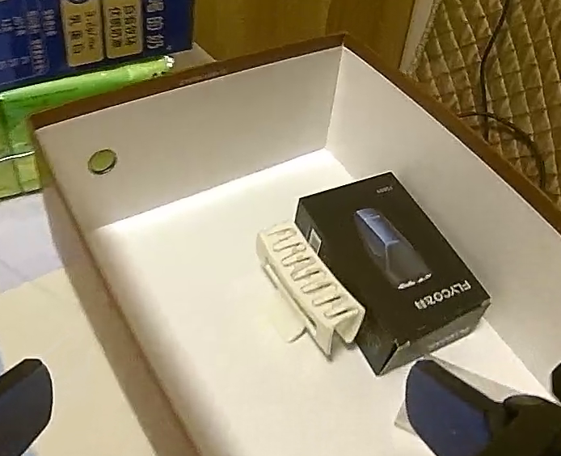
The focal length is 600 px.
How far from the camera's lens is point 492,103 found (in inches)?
30.89

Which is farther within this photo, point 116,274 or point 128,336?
point 116,274

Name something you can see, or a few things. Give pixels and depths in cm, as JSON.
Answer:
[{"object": "black Flyco package", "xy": [392, 269], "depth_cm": 37.3}, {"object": "white-lined cardboard box", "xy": [194, 95], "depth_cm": 38.9}, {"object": "white ribbed clip", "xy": [311, 285], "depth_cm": 36.1}]

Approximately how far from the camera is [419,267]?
1.233 feet

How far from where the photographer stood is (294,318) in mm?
393

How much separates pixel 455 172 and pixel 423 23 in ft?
1.952

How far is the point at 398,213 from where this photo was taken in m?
0.406

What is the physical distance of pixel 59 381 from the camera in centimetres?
34.0

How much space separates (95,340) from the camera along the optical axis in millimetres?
363

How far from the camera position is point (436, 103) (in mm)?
388

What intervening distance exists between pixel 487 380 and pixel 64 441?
26.0 centimetres

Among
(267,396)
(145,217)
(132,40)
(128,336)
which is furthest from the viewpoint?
(145,217)

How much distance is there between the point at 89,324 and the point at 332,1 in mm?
598

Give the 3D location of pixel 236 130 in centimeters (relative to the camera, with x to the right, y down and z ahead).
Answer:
(-3.2, -7.0, 43.3)

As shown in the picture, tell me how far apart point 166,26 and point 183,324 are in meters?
0.203

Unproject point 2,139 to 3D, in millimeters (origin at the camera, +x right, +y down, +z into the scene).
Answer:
(-195, -63, 392)

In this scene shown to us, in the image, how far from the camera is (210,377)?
355 millimetres
